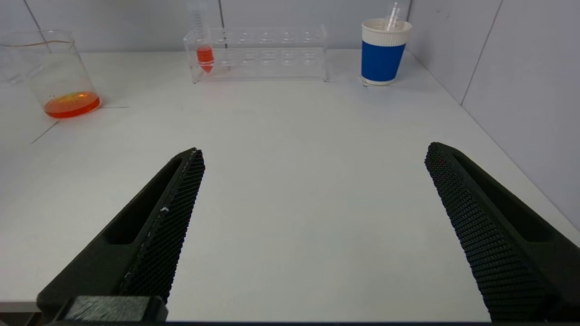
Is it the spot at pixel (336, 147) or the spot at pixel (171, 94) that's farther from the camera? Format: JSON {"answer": "spot at pixel (171, 94)"}
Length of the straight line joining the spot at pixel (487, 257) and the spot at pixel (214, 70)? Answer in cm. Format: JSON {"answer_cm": 52.5}
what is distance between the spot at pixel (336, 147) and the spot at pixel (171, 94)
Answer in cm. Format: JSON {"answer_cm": 29.5}
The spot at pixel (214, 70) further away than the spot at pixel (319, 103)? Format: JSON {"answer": true}
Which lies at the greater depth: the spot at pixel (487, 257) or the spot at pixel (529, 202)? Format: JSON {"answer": "spot at pixel (529, 202)"}
